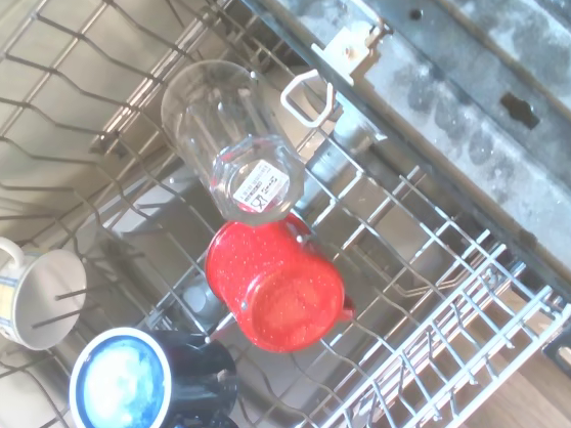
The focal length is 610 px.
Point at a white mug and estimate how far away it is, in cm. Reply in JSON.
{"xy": [31, 291], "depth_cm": 48.1}
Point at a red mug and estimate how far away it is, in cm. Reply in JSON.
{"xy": [277, 297], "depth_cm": 42.2}
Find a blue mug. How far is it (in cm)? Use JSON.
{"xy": [155, 395], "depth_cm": 41.9}
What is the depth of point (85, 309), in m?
0.56
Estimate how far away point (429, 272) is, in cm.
51.0
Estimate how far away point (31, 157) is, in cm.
48.3
